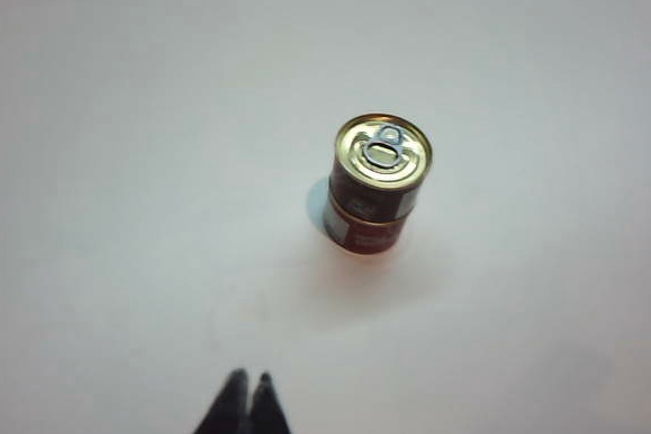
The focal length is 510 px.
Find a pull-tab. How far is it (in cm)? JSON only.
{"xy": [382, 150], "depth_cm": 28.9}
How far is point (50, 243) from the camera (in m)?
0.317
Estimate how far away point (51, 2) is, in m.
0.454
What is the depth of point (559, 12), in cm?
50.5
